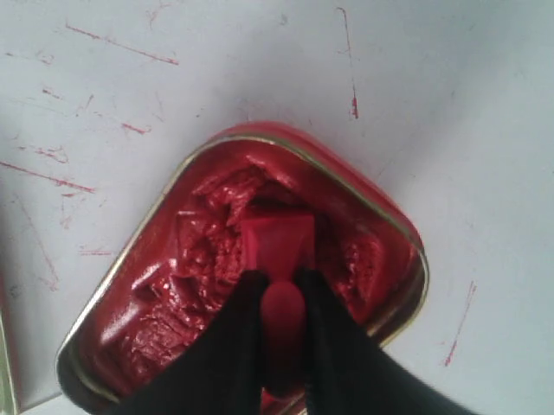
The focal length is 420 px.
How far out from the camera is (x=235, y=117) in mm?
162

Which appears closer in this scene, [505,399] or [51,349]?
[51,349]

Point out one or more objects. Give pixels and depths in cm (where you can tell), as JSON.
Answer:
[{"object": "red tin", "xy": [391, 226]}, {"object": "red stamp", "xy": [277, 243], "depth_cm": 11.2}]

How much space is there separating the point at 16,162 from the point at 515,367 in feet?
0.751

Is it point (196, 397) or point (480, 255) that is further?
point (480, 255)

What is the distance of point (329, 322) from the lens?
87 mm

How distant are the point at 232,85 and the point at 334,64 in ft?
0.129

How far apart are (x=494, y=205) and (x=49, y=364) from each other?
7.72 inches

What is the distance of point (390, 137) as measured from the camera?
16.8 cm

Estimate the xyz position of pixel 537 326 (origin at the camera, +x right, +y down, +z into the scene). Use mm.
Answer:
(118, 62, 194)

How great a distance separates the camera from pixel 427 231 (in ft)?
0.585

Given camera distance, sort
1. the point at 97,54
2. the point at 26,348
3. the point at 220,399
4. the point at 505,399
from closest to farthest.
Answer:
the point at 220,399 < the point at 97,54 < the point at 26,348 < the point at 505,399

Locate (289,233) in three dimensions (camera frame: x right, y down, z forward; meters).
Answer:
(0.004, 0.012, 0.113)

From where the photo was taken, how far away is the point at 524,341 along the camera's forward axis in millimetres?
195

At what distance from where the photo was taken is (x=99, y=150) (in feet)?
0.530

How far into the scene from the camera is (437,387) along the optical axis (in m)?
0.196

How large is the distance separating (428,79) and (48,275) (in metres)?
0.167

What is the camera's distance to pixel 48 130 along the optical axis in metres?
0.159
